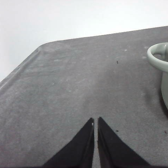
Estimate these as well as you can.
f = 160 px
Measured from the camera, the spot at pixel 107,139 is 8.8 cm away.
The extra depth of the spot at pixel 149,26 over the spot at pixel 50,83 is 22.8 cm.
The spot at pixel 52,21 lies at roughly 71.3 cm from the camera.
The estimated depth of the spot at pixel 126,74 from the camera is 40.1 cm.
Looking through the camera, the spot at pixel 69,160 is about 7.2 cm away.
